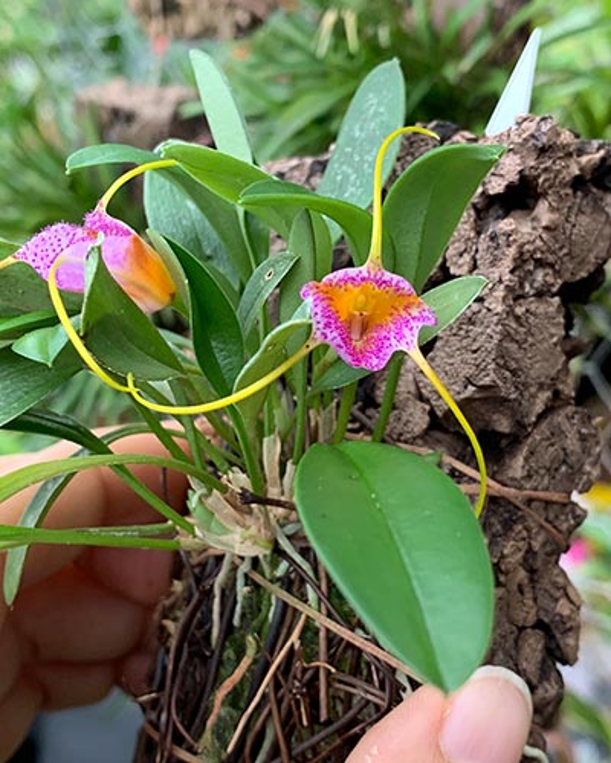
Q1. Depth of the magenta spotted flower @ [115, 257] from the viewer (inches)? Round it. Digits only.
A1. 9

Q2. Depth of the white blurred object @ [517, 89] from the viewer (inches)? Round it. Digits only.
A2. 10

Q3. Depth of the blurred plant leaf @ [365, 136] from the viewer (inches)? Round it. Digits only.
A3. 11

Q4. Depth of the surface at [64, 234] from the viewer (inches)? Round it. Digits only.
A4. 9

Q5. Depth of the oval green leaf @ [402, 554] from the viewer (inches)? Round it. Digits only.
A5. 7

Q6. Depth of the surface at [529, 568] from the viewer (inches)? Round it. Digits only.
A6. 11

